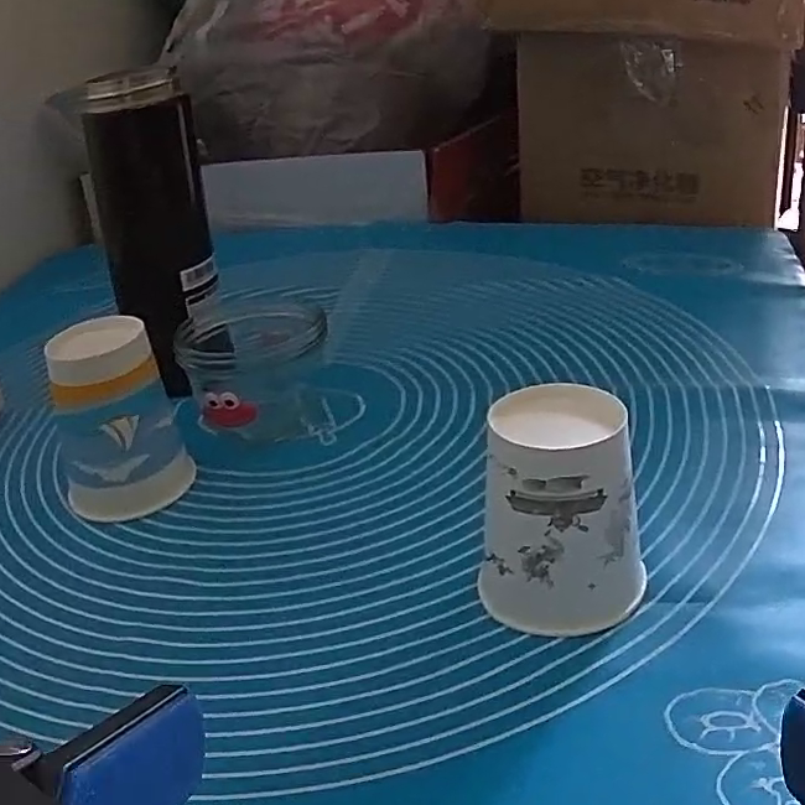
Query: Suppose another picture is butted against this photo's left edge. Is the white paper cup nearer that shared border than the opposite edge?
A: yes
B: no
Result: B
Query: Which side of the frame should the arm head for if it wants to avoid the white paper cup: left or right?
A: left
B: right
Result: A
